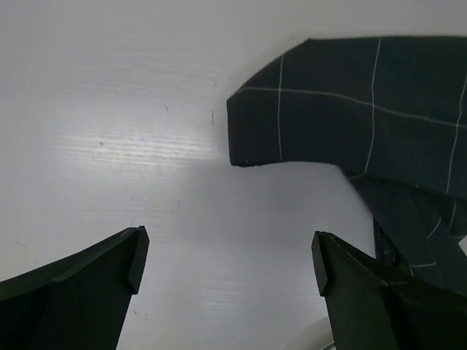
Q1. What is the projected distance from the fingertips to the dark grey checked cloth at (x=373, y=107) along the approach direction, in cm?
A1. 17.3

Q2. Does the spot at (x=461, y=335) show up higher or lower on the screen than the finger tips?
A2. lower

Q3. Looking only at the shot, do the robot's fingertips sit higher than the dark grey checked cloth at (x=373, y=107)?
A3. no

